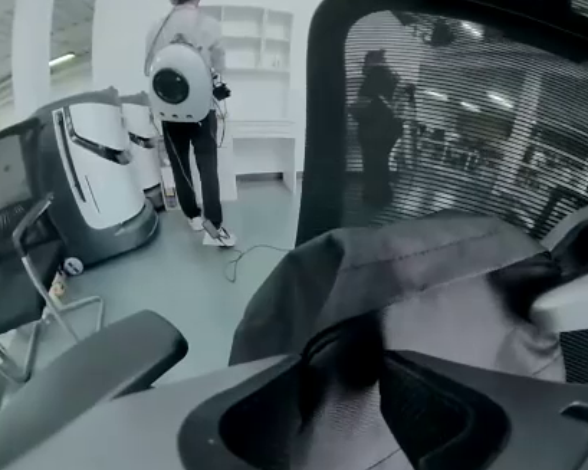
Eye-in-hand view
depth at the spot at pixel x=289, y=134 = 1.98 metres.
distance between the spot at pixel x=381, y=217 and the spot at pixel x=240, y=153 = 2.37 metres.
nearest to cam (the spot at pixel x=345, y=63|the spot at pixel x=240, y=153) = The spot at pixel x=345, y=63.
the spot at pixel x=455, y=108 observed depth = 0.15 metres.
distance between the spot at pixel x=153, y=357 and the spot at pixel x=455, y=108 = 0.36 metres.
